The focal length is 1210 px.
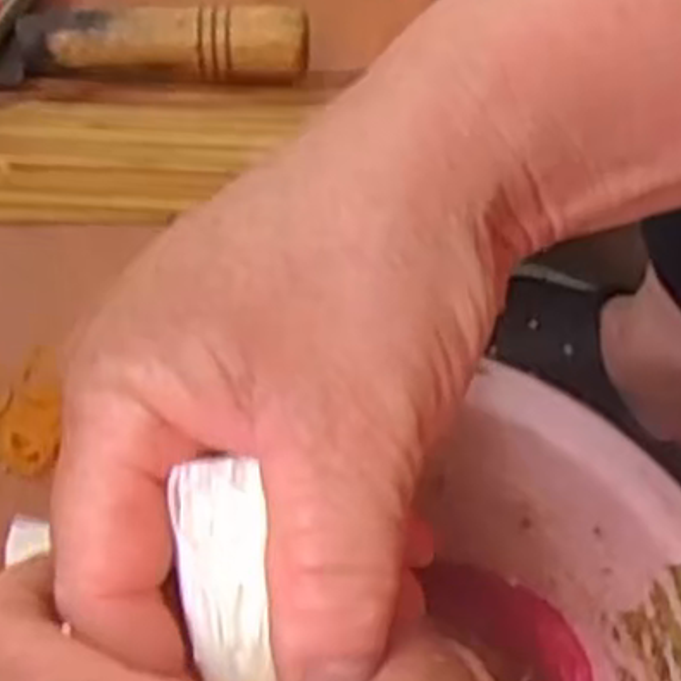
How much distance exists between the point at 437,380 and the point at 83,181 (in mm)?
271

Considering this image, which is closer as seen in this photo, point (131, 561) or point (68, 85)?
point (131, 561)

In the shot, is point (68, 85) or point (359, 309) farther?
point (68, 85)

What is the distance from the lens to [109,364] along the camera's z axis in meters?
0.221

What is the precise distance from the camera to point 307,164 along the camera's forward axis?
0.222m

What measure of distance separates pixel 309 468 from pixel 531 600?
1.494 feet

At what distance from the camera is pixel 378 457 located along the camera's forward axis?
0.206 meters

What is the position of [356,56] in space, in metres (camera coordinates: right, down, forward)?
(0.006, -0.112, 0.493)

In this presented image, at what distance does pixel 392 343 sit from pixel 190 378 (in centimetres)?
3.7

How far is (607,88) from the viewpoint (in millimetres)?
232

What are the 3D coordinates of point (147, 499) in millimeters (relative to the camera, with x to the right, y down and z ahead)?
(-36, 30, 223)

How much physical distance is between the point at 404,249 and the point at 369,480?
0.135 feet

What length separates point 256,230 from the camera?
0.216m

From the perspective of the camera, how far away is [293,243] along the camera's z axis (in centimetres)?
21.4

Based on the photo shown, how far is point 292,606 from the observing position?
0.686 feet

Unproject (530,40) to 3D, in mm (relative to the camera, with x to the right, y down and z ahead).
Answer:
(35, -54, 228)

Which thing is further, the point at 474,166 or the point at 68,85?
the point at 68,85

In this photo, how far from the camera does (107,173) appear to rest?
0.452m

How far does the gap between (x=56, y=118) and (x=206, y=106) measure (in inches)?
2.21

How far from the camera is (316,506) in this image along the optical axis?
20.7 centimetres

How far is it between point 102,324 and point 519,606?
0.462 metres
